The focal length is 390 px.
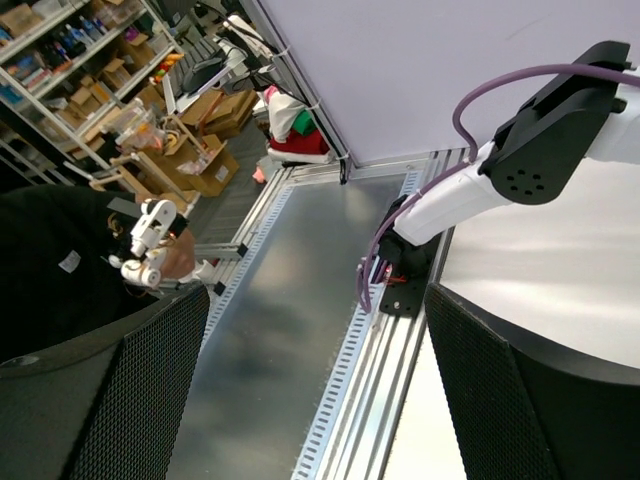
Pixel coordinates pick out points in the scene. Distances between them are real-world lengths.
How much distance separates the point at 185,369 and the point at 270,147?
1122mm

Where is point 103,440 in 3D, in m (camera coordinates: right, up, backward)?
(-0.044, -0.040, -0.078)

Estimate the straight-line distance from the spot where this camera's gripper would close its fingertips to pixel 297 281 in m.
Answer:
0.681

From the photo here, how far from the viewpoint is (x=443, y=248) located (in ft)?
2.276

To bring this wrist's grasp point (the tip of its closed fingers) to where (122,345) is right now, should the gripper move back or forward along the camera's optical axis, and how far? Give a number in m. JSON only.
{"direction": "back", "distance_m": 0.064}

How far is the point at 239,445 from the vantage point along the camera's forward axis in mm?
642

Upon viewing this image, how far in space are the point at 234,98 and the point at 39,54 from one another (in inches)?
58.46

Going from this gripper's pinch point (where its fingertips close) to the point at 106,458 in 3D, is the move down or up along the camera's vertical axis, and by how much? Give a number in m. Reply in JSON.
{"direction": "down", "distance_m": 0.027}

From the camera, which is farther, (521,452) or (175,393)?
(175,393)

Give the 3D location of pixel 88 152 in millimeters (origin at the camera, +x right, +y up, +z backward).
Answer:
(-1823, 682, -3036)

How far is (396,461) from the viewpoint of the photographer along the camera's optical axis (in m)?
0.510

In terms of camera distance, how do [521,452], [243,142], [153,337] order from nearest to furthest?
[521,452] < [153,337] < [243,142]

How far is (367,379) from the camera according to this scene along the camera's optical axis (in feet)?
1.985

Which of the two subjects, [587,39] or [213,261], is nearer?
[587,39]

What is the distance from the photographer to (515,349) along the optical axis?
0.271ft

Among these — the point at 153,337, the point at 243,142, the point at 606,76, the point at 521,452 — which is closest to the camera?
the point at 521,452

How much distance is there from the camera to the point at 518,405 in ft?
0.257

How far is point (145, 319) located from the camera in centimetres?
10.2

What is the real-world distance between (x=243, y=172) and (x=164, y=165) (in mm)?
617

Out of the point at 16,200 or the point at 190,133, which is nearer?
the point at 16,200

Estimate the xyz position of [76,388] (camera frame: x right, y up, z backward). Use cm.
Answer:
(-4.4, -2.7, -6.9)

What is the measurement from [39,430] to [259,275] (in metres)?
0.850

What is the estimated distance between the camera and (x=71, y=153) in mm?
3159

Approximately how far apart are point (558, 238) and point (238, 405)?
60.1 centimetres

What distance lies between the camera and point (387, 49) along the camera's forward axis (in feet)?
2.358

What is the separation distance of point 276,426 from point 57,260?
66.3 centimetres

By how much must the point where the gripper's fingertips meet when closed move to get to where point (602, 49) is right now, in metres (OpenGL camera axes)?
(0.232, 0.173, -0.166)
